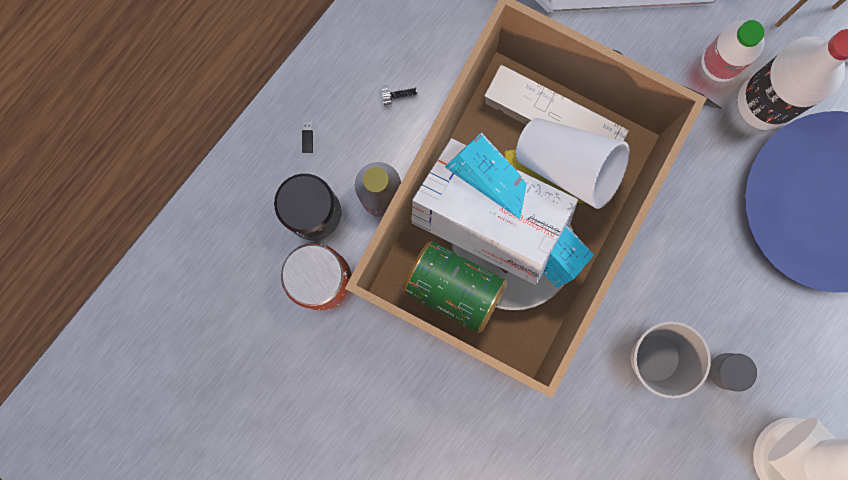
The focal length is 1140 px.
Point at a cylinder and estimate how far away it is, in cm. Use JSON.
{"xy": [733, 372], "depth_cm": 142.6}
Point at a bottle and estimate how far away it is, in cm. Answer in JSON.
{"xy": [377, 187], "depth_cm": 134.6}
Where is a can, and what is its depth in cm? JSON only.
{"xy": [454, 286], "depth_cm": 136.4}
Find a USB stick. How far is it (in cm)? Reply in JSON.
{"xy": [307, 137], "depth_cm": 150.6}
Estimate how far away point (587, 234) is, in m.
1.494
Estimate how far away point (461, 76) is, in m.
1.294
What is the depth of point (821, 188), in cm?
149.4
